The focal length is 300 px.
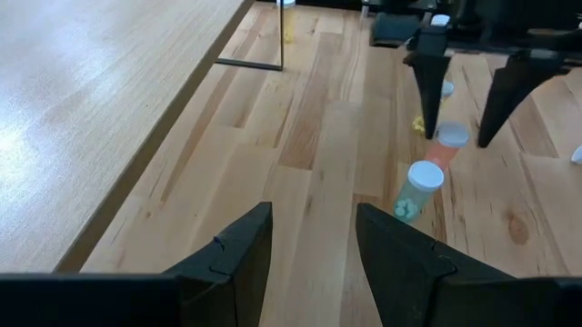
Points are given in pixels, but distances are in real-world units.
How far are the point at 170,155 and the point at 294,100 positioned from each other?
0.17 metres

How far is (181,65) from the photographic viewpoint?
0.18 meters

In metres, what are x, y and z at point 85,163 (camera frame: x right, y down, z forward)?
(-0.096, -0.001, 0.135)

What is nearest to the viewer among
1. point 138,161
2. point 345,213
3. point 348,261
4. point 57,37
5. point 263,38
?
point 138,161

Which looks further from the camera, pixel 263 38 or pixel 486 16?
pixel 263 38

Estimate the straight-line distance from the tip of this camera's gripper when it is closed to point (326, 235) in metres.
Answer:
0.17

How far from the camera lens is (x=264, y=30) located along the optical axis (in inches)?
19.38

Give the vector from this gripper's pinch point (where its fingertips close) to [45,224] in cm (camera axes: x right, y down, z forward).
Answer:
(-10.9, 0.4, 0.6)

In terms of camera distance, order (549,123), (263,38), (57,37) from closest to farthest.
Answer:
(57,37)
(549,123)
(263,38)

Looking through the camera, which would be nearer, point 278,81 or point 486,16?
point 486,16

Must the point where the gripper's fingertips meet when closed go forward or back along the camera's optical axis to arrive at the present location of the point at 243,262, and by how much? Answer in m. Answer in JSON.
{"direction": "back", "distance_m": 0.047}

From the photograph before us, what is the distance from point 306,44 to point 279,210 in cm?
29.8

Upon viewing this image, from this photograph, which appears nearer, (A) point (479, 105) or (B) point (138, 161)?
(B) point (138, 161)

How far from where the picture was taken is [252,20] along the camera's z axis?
1.683 ft

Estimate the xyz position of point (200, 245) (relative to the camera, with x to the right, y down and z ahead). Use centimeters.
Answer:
(-8.4, 7.2, 26.6)

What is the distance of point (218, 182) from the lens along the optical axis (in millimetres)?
306

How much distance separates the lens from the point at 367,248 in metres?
0.09

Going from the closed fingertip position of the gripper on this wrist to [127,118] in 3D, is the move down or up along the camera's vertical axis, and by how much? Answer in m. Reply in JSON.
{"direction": "up", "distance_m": 0.044}

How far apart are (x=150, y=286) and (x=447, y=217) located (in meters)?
0.30

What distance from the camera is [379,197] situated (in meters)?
0.30

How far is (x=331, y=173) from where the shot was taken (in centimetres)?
31.4

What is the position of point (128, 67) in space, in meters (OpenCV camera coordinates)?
(-0.101, -0.061, 0.180)

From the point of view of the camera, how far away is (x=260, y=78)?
0.41 metres

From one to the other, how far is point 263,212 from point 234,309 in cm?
4.1

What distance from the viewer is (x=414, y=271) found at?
0.07 m

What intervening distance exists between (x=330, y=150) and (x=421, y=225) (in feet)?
0.40

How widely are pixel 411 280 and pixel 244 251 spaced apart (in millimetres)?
40
